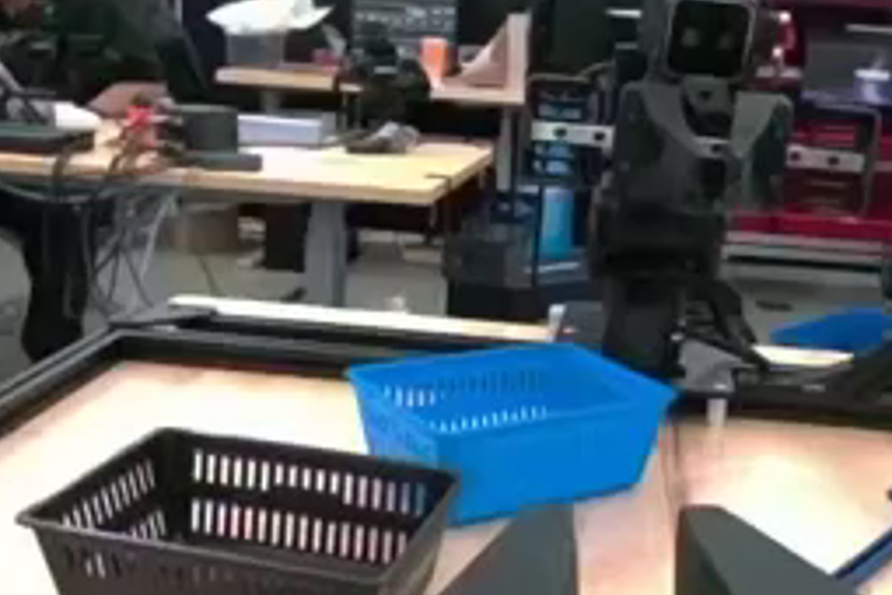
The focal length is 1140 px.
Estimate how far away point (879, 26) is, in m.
3.811
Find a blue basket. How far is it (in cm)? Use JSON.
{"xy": [529, 442], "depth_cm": 57.3}
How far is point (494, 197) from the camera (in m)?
2.788
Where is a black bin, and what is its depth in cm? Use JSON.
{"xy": [320, 530], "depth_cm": 52.7}
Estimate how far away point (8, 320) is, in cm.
329.8
